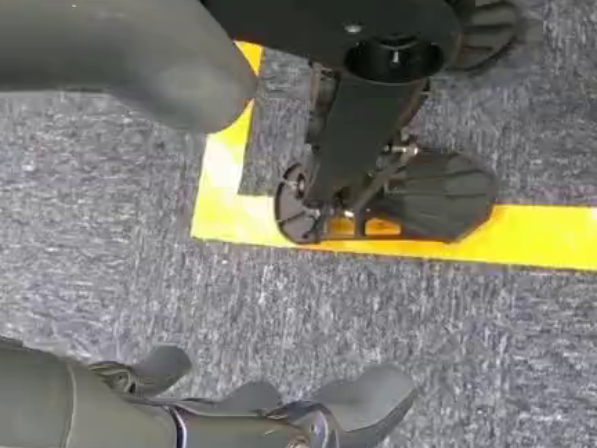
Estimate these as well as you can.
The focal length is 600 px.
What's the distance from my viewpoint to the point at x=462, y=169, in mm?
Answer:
Approximately 638 mm.
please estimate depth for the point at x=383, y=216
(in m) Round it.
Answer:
Approximately 0.65 m.
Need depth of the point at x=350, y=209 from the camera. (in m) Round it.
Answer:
Approximately 0.63 m.
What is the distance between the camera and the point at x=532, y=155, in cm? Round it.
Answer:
Approximately 63 cm.
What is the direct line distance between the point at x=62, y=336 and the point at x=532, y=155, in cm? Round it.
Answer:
Approximately 64 cm.
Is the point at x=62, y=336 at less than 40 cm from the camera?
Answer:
No.
